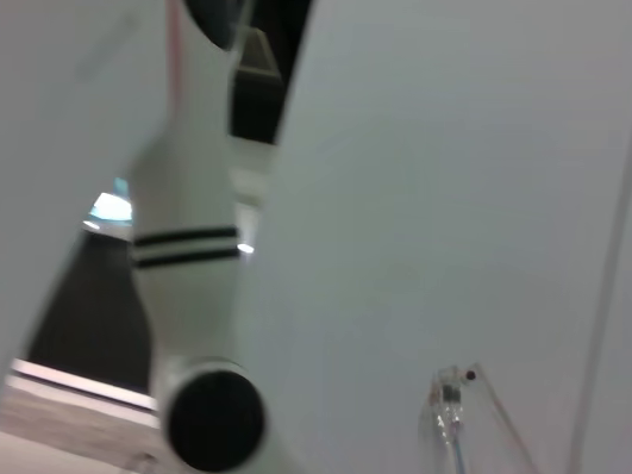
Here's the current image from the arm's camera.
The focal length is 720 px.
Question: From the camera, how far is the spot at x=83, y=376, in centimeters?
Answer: 543.4 cm

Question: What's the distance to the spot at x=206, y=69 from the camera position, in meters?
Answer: 0.434 m

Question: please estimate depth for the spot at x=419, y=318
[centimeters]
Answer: 79.2 cm

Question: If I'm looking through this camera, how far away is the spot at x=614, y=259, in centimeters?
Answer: 78.0 cm

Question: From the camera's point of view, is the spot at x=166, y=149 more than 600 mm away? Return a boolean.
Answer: False

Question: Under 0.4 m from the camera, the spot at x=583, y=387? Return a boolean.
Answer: False

